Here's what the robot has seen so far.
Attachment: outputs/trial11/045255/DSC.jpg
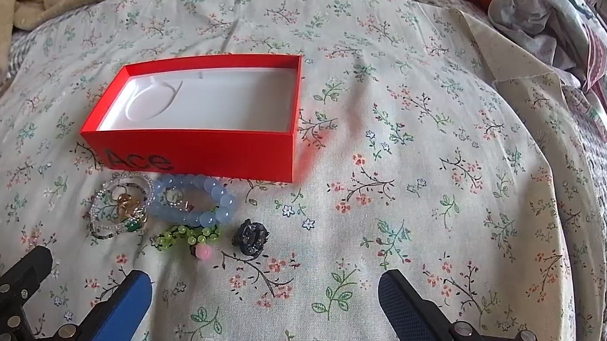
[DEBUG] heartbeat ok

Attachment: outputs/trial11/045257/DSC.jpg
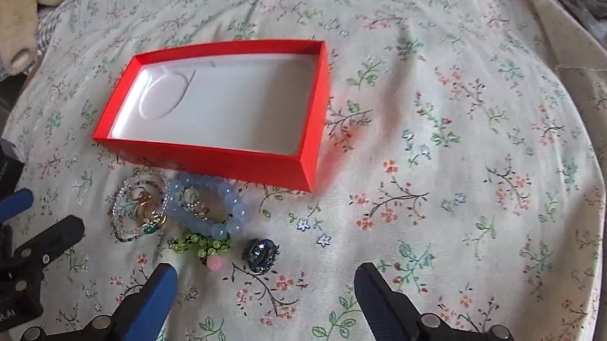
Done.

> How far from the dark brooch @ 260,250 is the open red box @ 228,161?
I get 6.1 cm.
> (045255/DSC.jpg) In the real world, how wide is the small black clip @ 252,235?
Maybe 2.1 cm.
